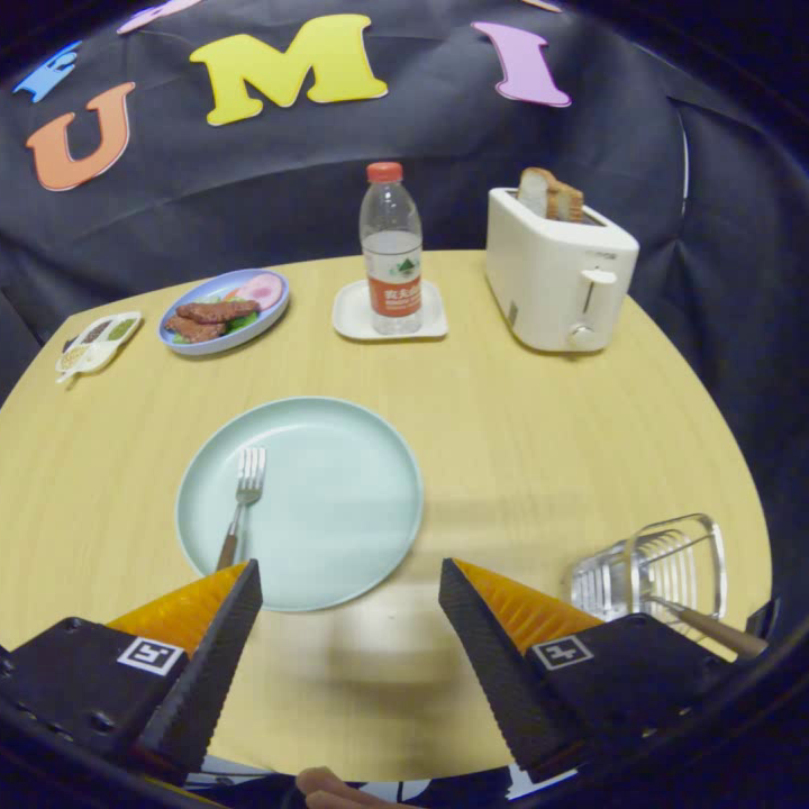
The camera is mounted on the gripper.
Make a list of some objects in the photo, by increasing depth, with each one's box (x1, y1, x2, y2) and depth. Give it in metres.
1. light blue plate: [176, 397, 422, 611], 0.289 m
2. white toaster: [485, 188, 639, 352], 0.298 m
3. plastic water bottle: [360, 162, 422, 335], 0.309 m
4. fork: [216, 447, 266, 570], 0.328 m
5. brown sausage: [178, 299, 260, 324], 0.468 m
6. white square plate: [333, 279, 448, 342], 0.472 m

